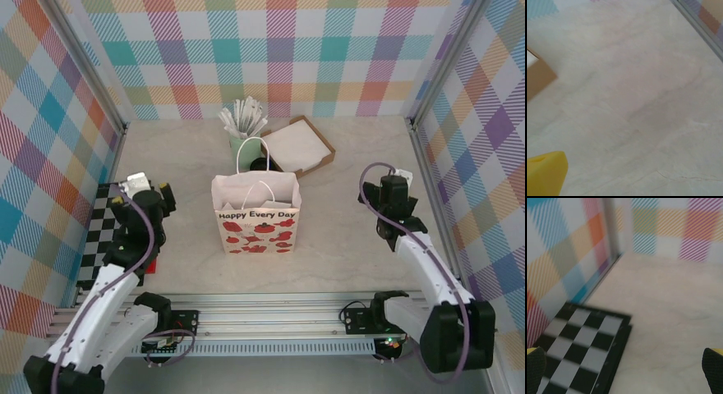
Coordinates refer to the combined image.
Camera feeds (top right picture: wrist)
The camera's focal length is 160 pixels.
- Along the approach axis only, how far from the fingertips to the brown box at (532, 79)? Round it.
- 19 cm.
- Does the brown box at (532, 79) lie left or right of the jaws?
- Left.
